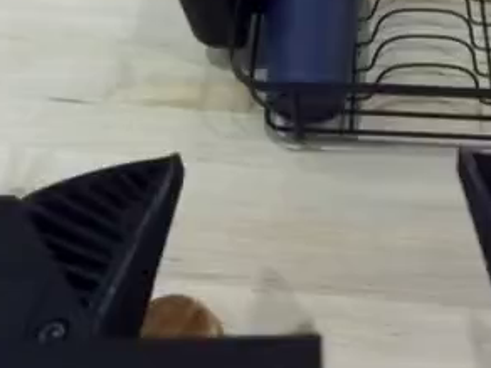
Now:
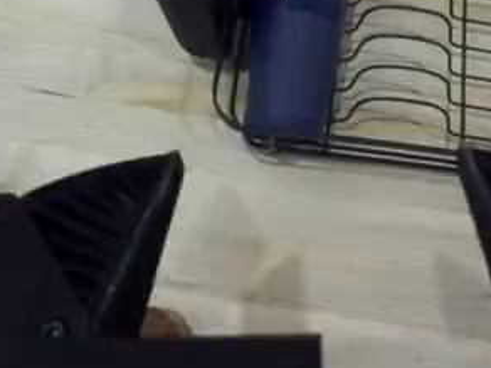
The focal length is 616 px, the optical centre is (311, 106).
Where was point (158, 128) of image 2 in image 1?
[177, 126]
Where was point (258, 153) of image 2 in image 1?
[281, 142]
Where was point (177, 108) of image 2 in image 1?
[196, 106]
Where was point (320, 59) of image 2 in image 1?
[336, 24]
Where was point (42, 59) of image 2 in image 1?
[60, 71]
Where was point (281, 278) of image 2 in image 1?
[309, 263]
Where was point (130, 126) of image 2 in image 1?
[148, 125]
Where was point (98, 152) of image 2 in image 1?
[115, 150]
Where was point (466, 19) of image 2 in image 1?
out of view
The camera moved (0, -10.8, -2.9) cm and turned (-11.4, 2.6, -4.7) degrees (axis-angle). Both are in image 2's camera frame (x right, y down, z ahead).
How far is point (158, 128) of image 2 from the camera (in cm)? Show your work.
Match in image 1: (177, 126)
Lens distortion: small
With the camera's turn undone = (177, 126) rotated by (11.4, -2.6, 4.7) degrees = (149, -11)
Shift in y = -11 - 128 = -139 px
Pixels from centre = -11 - 106 = -117 px
Depth = (focal length * move down - pixels from centre * move ahead) / shift = (616 * (-10.8) - (-117) * (-2.9)) / (-139) = (-6652.8 - 339.3) / (-139) = -6992.1 / (-139) = 50.3 cm
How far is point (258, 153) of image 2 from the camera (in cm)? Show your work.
Match in image 1: (281, 142)
Lens distortion: small
With the camera's turn undone = (281, 142) rotated by (11.4, -2.6, 4.7) degrees = (255, 15)
Shift in y = 15 - 153 = -138 px
Pixels from centre = 15 - 106 = -91 px
Depth = (focal length * move down - pixels from centre * move ahead) / shift = (616 * (-10.8) - (-91) * (-2.9)) / (-138) = (-6652.8 - 263.9) / (-138) = -6916.7 / (-138) = 50.1 cm
